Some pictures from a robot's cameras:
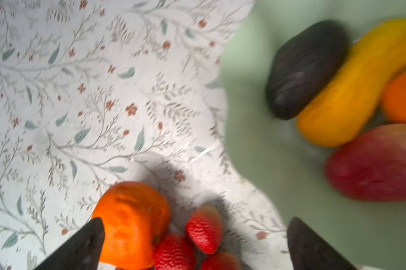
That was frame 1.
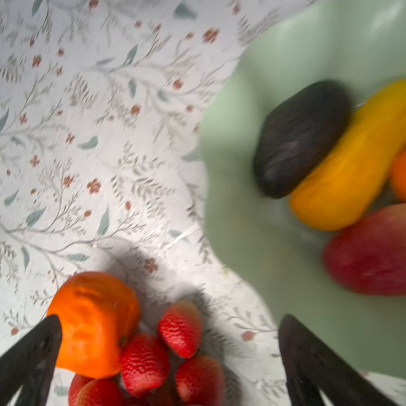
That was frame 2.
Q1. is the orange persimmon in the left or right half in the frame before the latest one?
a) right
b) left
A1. b

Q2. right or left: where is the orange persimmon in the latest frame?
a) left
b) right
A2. a

